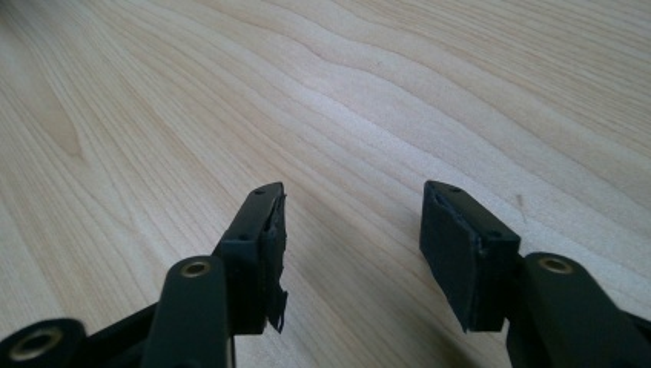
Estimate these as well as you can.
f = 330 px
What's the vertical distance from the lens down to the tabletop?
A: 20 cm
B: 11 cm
B
